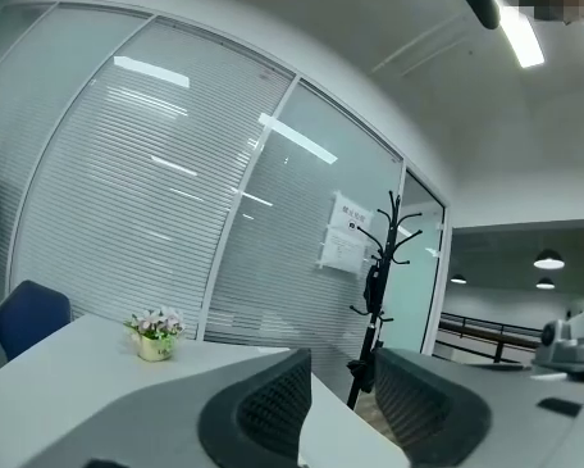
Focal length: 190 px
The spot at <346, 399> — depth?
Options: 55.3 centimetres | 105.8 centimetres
105.8 centimetres
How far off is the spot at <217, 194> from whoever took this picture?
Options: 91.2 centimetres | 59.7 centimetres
91.2 centimetres
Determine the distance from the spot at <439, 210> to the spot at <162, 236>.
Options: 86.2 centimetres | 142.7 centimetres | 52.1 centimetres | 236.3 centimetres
236.3 centimetres
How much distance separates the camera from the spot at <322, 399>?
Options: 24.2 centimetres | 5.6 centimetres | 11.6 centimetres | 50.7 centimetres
50.7 centimetres
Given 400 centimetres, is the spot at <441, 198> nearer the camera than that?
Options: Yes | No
Yes
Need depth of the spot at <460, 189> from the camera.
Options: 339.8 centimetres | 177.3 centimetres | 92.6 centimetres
177.3 centimetres
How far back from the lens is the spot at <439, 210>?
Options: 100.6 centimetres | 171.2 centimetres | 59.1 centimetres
171.2 centimetres
